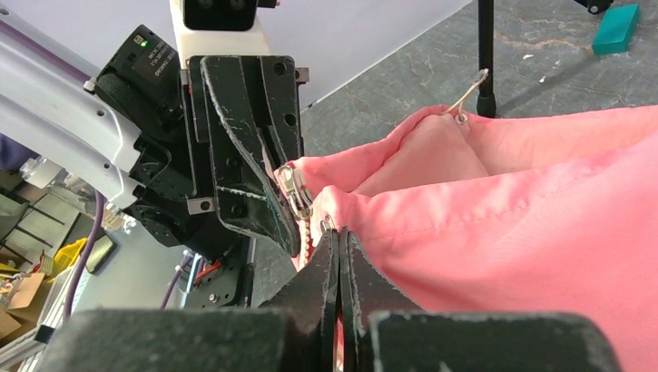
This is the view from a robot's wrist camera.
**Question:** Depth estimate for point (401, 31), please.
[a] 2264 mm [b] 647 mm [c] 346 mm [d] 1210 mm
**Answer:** b

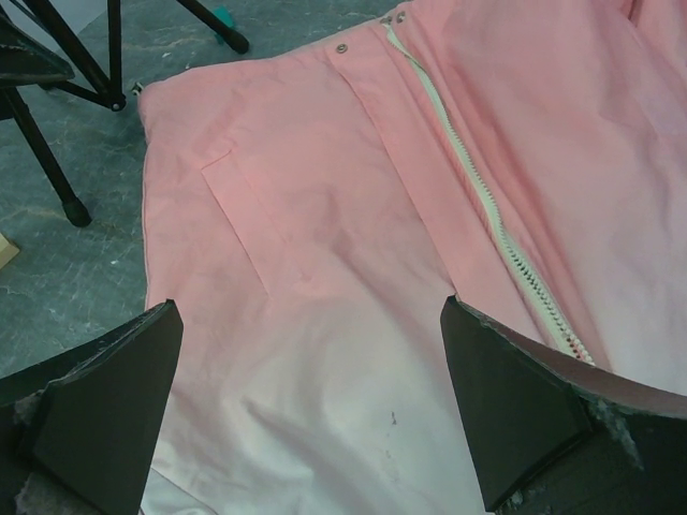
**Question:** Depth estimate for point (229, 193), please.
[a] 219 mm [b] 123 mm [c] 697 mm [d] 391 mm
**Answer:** d

